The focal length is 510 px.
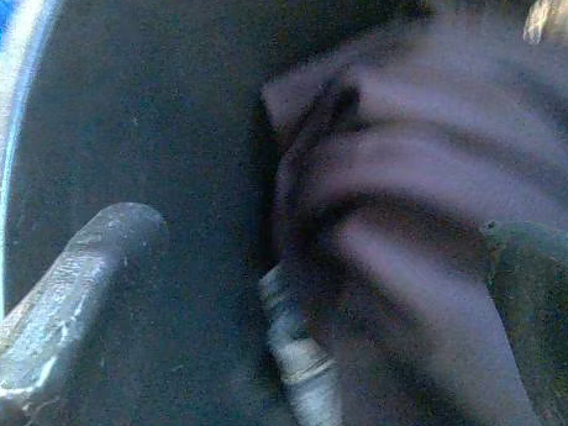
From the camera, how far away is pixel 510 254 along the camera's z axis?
91 mm

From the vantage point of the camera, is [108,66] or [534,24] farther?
[534,24]

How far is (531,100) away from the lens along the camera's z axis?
0.17m

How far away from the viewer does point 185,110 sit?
203 mm

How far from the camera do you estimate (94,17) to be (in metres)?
0.15

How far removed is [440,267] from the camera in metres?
0.14

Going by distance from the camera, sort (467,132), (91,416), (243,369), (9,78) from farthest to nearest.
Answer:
1. (243,369)
2. (467,132)
3. (9,78)
4. (91,416)

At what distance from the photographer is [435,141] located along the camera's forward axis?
0.16 meters

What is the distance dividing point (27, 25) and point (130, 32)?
0.04 metres

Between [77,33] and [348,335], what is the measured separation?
0.407ft

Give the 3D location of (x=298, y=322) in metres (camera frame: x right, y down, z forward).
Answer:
(0.006, 0.046, 0.217)

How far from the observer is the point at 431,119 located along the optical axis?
6.47 inches

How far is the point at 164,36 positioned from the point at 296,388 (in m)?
0.15

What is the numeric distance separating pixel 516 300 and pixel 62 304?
74 millimetres

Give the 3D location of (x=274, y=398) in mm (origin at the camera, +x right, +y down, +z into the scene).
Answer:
(-4, 78, 218)

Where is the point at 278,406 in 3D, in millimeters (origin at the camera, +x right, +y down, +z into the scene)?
(-2, 81, 216)

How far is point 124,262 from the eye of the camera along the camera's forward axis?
0.251ft

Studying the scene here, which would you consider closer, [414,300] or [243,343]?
[414,300]

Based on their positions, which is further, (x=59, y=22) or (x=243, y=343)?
(x=243, y=343)

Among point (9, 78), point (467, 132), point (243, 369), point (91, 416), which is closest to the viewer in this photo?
point (91, 416)

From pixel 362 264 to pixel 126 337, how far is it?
9.0 centimetres

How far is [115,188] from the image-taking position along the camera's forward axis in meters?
0.17

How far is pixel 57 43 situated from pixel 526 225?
0.428 ft
